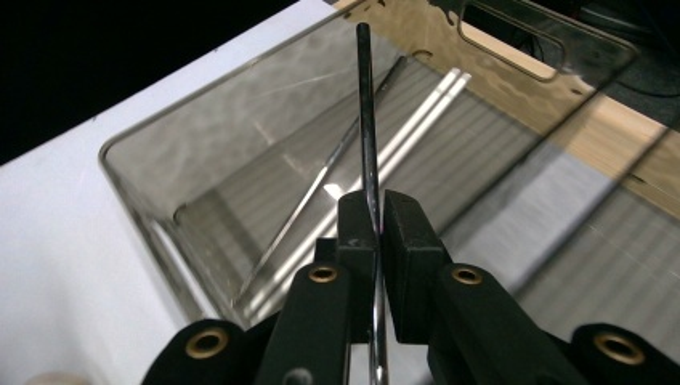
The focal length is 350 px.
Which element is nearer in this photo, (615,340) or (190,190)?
(615,340)

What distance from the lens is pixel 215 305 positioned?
0.204 meters

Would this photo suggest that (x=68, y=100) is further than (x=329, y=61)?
Yes

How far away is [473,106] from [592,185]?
0.326 ft

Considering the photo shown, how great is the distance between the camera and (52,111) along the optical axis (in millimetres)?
344

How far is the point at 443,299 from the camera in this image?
0.066 metres

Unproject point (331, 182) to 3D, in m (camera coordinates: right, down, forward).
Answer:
(-0.006, -0.007, 0.251)

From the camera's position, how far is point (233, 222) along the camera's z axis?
9.48 inches

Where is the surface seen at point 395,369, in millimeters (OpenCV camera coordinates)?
(30, 96, 188)

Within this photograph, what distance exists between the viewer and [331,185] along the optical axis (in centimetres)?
24.9

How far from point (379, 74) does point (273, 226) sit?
0.161m

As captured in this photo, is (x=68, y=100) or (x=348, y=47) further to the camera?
(x=68, y=100)

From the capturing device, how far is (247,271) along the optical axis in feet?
0.729

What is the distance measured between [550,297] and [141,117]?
1.093 ft

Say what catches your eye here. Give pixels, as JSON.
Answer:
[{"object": "thin metal rod", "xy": [366, 121]}]

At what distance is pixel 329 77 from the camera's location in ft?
0.868

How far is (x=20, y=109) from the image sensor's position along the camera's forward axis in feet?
1.100

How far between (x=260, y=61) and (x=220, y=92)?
0.102 ft
